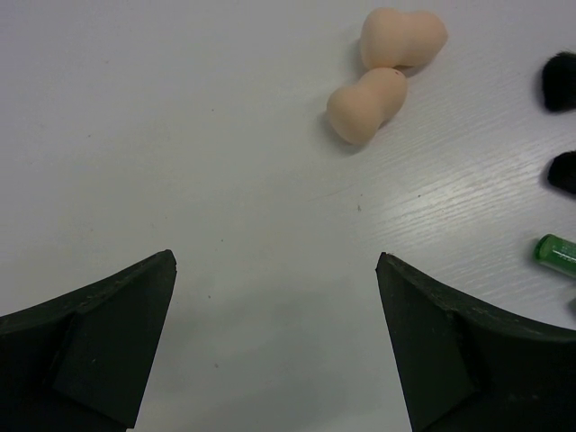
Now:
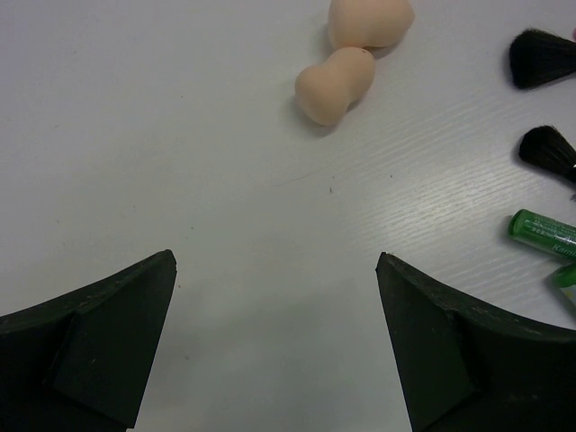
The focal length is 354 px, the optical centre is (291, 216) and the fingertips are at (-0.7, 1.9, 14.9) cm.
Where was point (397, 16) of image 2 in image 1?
[430, 37]
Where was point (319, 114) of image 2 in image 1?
[350, 134]
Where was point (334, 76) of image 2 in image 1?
[366, 99]
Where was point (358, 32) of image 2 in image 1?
[391, 53]
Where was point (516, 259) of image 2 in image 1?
[540, 282]
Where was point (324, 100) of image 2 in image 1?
[356, 121]
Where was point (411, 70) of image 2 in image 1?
[442, 90]
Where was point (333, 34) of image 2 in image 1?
[366, 54]
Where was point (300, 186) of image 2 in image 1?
[328, 203]
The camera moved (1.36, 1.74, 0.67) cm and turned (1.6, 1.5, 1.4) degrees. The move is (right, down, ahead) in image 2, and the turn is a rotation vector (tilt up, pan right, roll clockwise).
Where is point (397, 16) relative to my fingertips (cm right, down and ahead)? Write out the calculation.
Match in image 1: (430, 37)
Lens distortion: small
Without the rotation = (430, 37) rotated by (-1.6, -1.5, -1.4) degrees = (413, 48)
Parallax in y = 48 - 16 = 32 px
Pixels from centre = 48 - 216 = -168 px
Depth = (focal length * move down - pixels from centre * move ahead) / parallax = (354 * 1.74 - (-168) * 0.67) / 32 = (615.96 - (-112.56)) / 32 = 728.52 / 32 = 22.8 cm
Right of the camera = (x - centre x) * depth / focal length = (397 - 291) * 22.8 / 354 = 6.8 cm
Down from the camera = (y - centre y) * depth / focal length = (16 - 216) * 22.8 / 354 = -12.9 cm
From the fingertips = (right, down, depth) - fingertips = (6.8, -12.9, 22.8) - (-0.7, 1.9, 14.9) = (7.5, -14.8, 7.9) cm
If I closed now, would that point be between the fingertips? no
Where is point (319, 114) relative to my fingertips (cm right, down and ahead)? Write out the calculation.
Match in image 1: (350, 134)
Lens distortion: small
Without the rotation = (350, 134) rotated by (-1.6, -1.5, -1.4) degrees = (338, 143)
Parallax in y = 143 - 114 = 29 px
Pixels from centre = 143 - 216 = -73 px
Depth = (focal length * move down - pixels from centre * move ahead) / parallax = (354 * 1.74 - (-73) * 0.67) / 29 = (615.96 - (-48.91)) / 29 = 664.87 / 29 = 22.9 cm
Right of the camera = (x - centre x) * depth / focal length = (319 - 291) * 22.9 / 354 = 1.8 cm
Down from the camera = (y - centre y) * depth / focal length = (114 - 216) * 22.9 / 354 = -6.6 cm
From the fingertips = (right, down, depth) - fingertips = (1.8, -6.6, 22.9) - (-0.7, 1.9, 14.9) = (2.5, -8.5, 8.0) cm
If I closed now, would that point be between the fingertips? no
